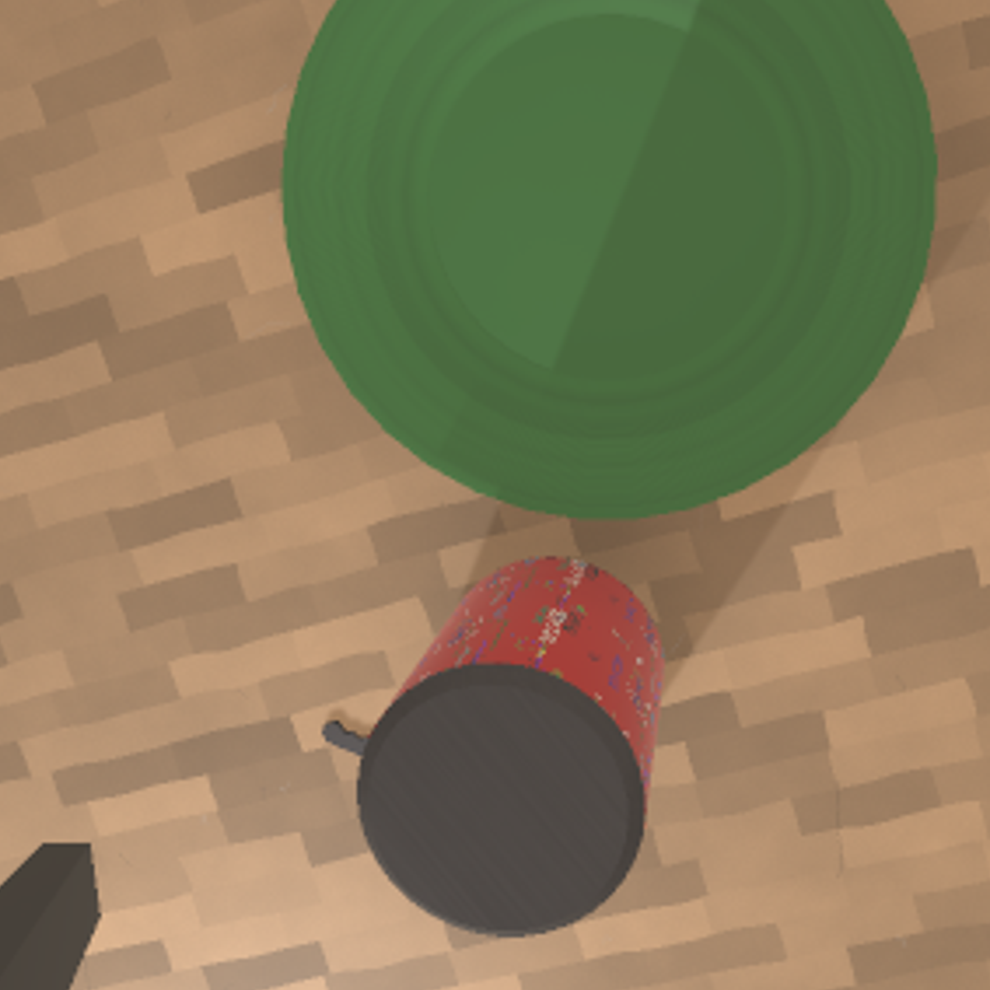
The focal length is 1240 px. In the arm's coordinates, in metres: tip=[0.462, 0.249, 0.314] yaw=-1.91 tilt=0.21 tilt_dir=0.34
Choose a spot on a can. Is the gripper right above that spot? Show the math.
Can: at (519, 753)
Spot straight below the gripper: (715, 378)
Gap right in the picture ~ -0.045 m
Gap up in the picture ~ -0.082 m
Picture right, in the arm's axes = (cos(yaw), sin(yaw)) = (cos(-1.91), sin(-1.91)) = (-0.333, -0.943)
Picture up, in the arm's axes = (-sin(yaw), cos(yaw)) = (0.943, -0.333)
Move = gap right * picture right + gap up * picture up = -0.045 * (-0.333, -0.943) + (-0.082) * (0.943, -0.333) = (-0.062, 0.070) m
New position = tip + move = (0.462, 0.249) + (-0.062, 0.070) = (0.400, 0.319) m
Distance to move = sqrt((-0.062)**2 + 0.070**2) = 0.094 m
Lined up (within 0.02 m)? 0.094 >= 0.02, so no
